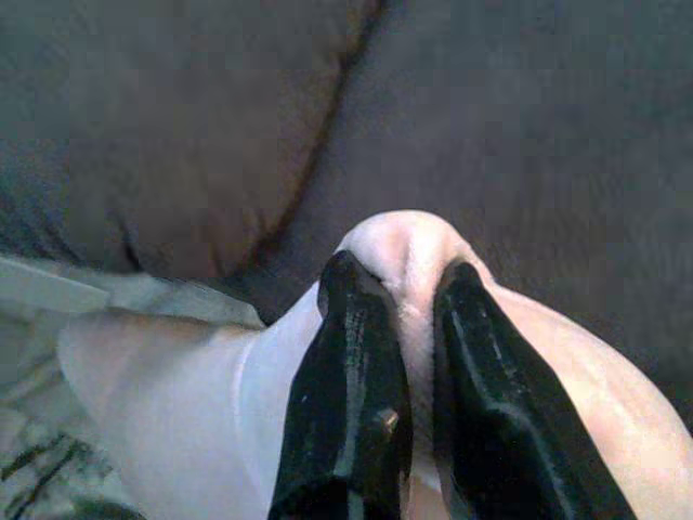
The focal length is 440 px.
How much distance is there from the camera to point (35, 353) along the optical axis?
0.84 m

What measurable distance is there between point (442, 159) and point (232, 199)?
106mm

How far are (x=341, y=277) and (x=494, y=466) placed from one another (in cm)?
4.0

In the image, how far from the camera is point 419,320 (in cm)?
7.8

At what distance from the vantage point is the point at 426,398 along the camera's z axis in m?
0.08

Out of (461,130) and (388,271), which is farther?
(461,130)

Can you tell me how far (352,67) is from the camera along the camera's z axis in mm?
251

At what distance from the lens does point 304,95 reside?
0.710 feet

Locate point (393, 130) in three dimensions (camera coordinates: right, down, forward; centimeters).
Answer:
(2.6, -6.3, 23.4)

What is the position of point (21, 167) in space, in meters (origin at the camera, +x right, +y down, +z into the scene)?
(-0.117, -0.029, 0.158)

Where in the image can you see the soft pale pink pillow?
(217, 390)

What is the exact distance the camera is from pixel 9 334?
2.815 feet

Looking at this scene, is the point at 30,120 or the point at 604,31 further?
the point at 604,31

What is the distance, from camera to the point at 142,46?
16.9 centimetres

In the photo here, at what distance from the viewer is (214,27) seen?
0.599ft

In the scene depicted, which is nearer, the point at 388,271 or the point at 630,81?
the point at 388,271

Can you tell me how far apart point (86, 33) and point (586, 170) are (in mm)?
214
